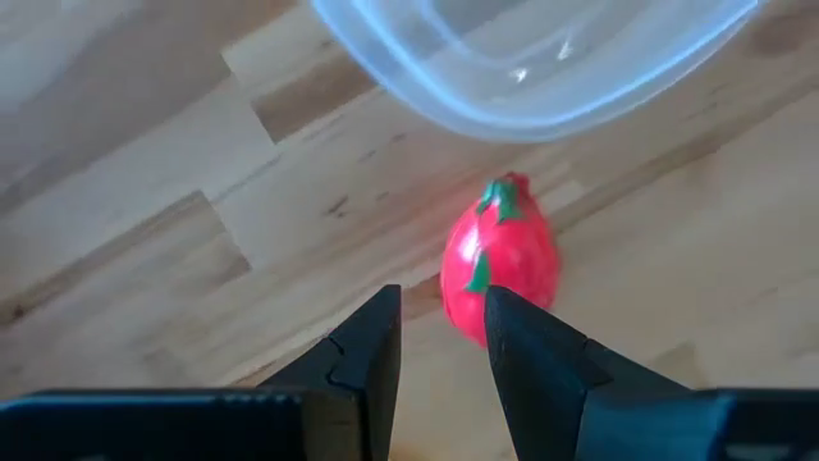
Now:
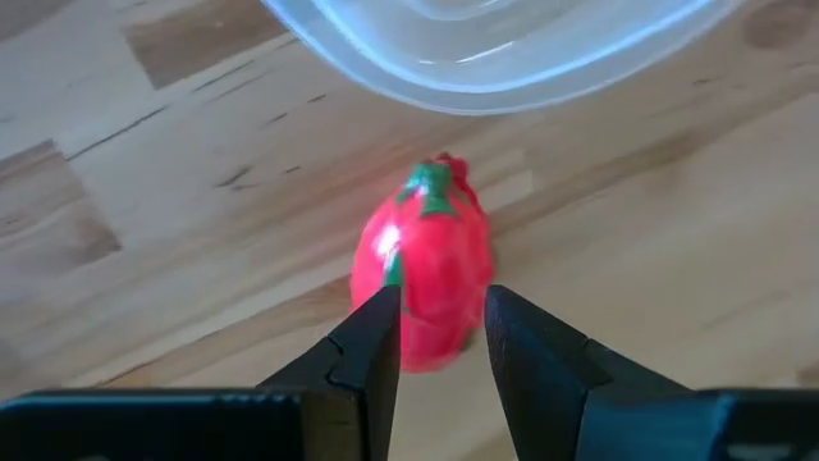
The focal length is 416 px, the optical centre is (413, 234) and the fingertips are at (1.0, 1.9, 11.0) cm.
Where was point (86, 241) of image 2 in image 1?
[224, 267]
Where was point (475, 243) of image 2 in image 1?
[542, 241]
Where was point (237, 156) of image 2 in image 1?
[338, 188]
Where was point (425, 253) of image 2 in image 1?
[505, 252]
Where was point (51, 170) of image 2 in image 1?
[199, 214]
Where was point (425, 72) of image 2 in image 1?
[488, 110]
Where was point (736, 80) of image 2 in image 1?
[747, 85]
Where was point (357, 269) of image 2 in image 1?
[445, 270]
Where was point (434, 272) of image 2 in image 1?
[514, 266]
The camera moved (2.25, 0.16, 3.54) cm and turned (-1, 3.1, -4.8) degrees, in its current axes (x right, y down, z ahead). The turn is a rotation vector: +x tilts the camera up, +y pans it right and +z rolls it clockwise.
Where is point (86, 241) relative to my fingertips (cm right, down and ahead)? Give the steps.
In image 1: (224, 267)
Lens distortion: small
Without the rotation = (224, 267) rotated by (1, -3.1, 4.8) degrees = (194, 243)
Disparity in x = 194 - 86 = 108 px
Pixels from centre = 194 - 413 = -219 px
Depth = (focal length * move right - pixels from centre * move ahead) / disparity = (416 * 2.25 - (-219) * 3.54) / 108 = (936 - (-775.26)) / 108 = 1711.26 / 108 = 15.8 cm
Right of the camera ~ -12.6 cm
Down from the camera ~ 0.3 cm
From the fingertips = (right, down, depth) - fingertips = (-12.6, 0.3, 15.8) - (1.0, 1.9, 11.0) = (-13.6, -1.6, 4.8) cm
Between the fingers? no
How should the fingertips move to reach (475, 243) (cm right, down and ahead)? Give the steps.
In image 1: (542, 241)
Lens distortion: small
Without the rotation = (542, 241) rotated by (1, -3.1, 4.8) degrees = (517, 243)
Disparity in x = 517 - 475 = 42 px
Pixels from centre = 517 - 413 = 104 px
Depth = (focal length * move right - pixels from centre * move ahead) / disparity = (416 * 2.25 - 104 * 3.54) / 42 = (936 - 368.16) / 42 = 567.84 / 42 = 13.5 cm
Right of the camera = (x - centre x) * depth / focal length = (475 - 413) * 13.5 / 416 = 2.0 cm
Down from the camera = (y - centre y) * depth / focal length = (243 - 234) * 13.5 / 416 = 0.3 cm
From the fingertips = (right, down, depth) - fingertips = (2.0, 0.3, 13.5) - (1.0, 1.9, 11.0) = (1.0, -1.6, 2.5) cm
Between the fingers? no
